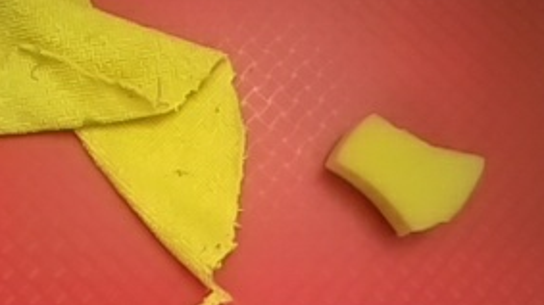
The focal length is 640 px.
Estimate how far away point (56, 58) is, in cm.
28.7
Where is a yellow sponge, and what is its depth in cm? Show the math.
Pixel: (406, 173)
Opposite edges: (361, 123), (458, 212)
Apparent size = √((458 - 361)² + (212 - 123)²) = 132 px
Physical size ≈ 5.9 cm
Depth = focal length · physical size / apparent size = 640 · 5.9 / 132 = 28.6 cm
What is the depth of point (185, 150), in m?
0.289
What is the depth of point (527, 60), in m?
0.293
